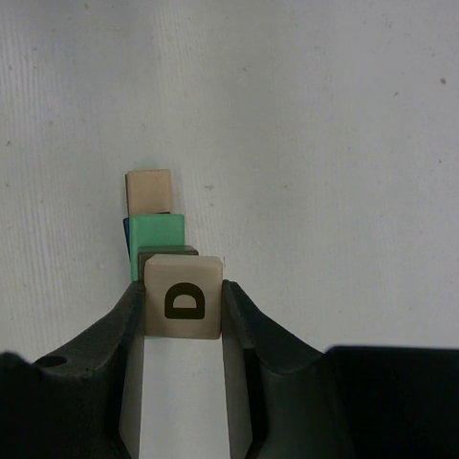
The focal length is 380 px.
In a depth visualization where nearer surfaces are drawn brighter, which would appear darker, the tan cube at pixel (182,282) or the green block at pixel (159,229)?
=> The green block.
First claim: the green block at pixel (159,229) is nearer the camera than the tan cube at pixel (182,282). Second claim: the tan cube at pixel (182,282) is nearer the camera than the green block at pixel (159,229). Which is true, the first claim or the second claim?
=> The second claim.
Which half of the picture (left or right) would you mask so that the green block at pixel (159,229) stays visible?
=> Right.
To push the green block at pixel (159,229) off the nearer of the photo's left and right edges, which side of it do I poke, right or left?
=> Right.
